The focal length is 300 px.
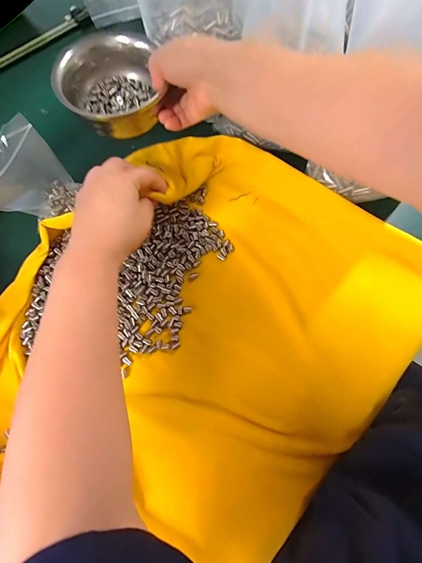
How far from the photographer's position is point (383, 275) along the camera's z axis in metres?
0.337

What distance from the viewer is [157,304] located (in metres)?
0.347

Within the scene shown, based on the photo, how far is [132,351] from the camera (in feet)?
1.089

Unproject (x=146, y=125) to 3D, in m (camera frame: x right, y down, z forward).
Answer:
(-0.074, -0.180, 0.344)

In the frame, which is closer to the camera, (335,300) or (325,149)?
(325,149)

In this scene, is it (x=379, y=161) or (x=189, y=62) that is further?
(x=189, y=62)

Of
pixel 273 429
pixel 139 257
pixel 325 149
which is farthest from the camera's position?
pixel 139 257

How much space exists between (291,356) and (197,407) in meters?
0.113

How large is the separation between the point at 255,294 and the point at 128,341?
0.501 ft

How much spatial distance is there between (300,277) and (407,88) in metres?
0.198

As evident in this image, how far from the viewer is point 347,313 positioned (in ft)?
1.093

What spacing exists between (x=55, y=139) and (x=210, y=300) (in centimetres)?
51.2

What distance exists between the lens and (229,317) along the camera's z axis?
0.337m

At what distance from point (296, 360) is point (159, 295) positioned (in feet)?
0.558

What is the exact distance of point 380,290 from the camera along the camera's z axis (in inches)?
13.19

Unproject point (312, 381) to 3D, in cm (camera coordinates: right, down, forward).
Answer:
(10.6, 10.4, 31.1)

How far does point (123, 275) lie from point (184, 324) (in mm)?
94

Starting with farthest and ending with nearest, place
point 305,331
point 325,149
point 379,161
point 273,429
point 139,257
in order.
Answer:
point 139,257 → point 305,331 → point 273,429 → point 325,149 → point 379,161

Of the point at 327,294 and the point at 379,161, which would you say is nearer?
the point at 379,161

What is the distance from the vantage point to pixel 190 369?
0.321 m

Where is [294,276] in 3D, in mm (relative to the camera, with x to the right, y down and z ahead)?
(98, -5, 348)

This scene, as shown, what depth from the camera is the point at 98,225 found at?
0.821 ft

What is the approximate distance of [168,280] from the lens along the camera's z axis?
356 millimetres
